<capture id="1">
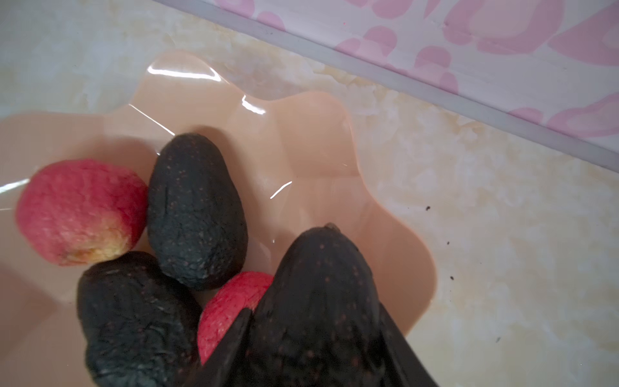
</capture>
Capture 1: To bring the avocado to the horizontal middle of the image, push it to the right.
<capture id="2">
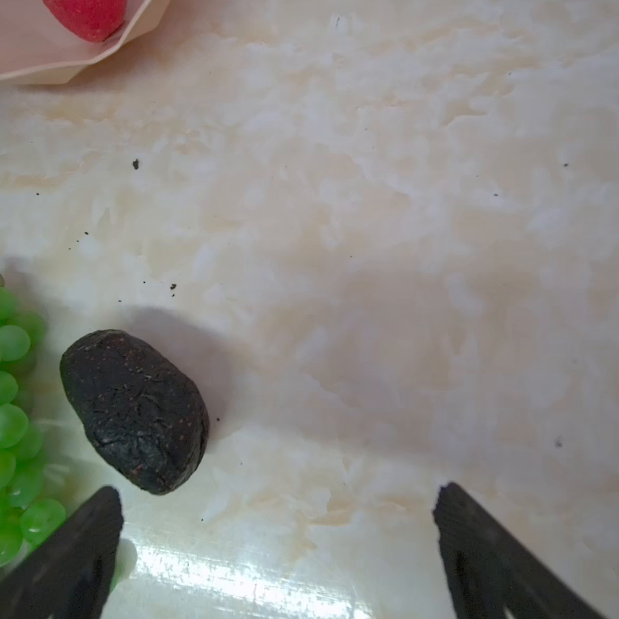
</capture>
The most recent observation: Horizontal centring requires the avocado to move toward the right.
